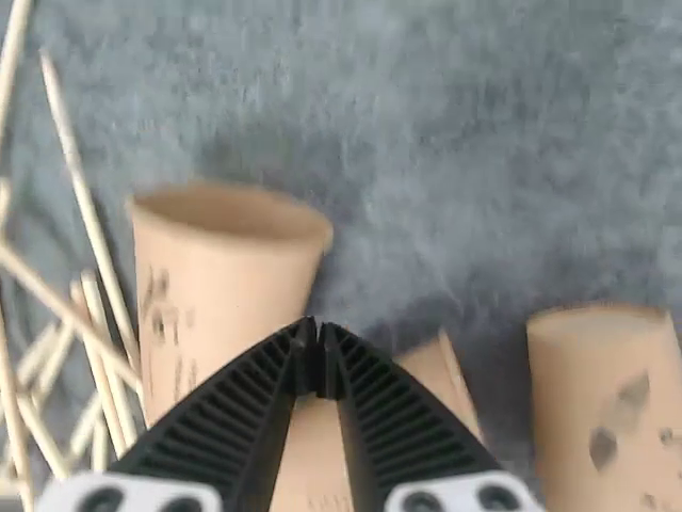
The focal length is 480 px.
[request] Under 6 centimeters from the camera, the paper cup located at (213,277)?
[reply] no
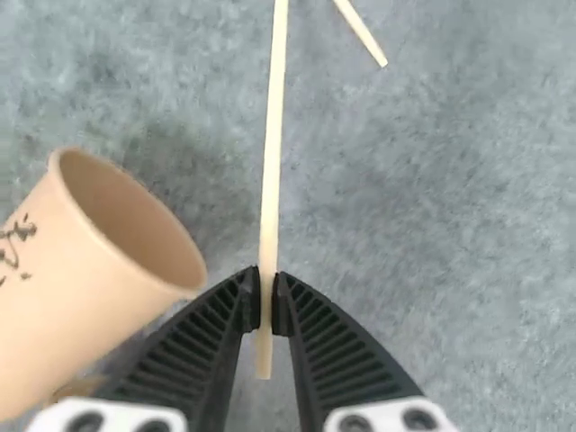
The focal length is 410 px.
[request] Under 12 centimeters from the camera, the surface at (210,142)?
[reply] no
